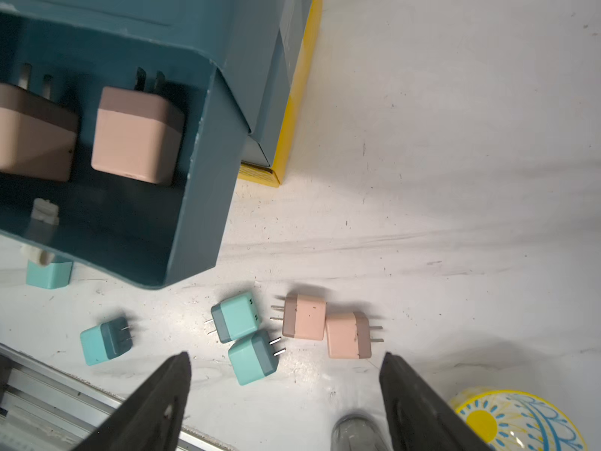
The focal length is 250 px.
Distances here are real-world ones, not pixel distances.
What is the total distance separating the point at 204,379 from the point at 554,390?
1.285 feet

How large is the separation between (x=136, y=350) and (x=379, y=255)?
0.324 meters

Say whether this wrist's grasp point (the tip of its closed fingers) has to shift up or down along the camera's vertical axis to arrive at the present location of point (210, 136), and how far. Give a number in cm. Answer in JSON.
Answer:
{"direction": "up", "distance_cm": 8.8}

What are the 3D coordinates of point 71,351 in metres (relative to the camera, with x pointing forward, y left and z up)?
(0.311, 0.300, -0.154)

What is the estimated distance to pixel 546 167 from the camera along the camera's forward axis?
0.304 meters

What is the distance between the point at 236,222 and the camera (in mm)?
314

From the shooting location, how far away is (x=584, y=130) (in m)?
0.305

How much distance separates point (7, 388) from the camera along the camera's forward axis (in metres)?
0.313

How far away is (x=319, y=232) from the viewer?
309 mm

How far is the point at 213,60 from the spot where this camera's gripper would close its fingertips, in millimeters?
114

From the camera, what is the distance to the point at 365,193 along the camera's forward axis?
1.017 feet

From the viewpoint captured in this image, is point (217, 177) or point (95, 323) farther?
point (95, 323)

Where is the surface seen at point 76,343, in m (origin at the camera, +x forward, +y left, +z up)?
(0.312, 0.293, -0.144)

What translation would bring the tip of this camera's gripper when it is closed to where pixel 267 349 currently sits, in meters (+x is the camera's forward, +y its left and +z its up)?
(0.186, 0.032, -0.079)

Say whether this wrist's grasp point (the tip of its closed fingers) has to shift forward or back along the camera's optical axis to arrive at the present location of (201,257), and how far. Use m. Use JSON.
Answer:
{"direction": "forward", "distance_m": 0.035}

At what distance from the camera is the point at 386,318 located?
0.300 metres

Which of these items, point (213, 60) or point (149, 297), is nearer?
point (213, 60)

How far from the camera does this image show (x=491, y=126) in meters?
0.309

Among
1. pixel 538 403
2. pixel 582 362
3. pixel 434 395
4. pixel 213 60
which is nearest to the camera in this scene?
pixel 434 395

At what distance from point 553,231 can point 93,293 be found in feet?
1.834

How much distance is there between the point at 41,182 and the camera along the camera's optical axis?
0.168 meters

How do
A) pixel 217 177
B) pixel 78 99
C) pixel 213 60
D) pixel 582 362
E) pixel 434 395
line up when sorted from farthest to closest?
1. pixel 582 362
2. pixel 78 99
3. pixel 217 177
4. pixel 213 60
5. pixel 434 395

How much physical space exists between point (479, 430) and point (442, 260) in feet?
0.500

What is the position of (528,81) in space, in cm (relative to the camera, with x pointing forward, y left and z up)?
(31.1, -26.5, 15.7)

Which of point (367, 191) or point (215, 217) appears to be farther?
point (367, 191)

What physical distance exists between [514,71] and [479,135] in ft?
0.267

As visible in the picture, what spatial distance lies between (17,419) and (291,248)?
41.7cm
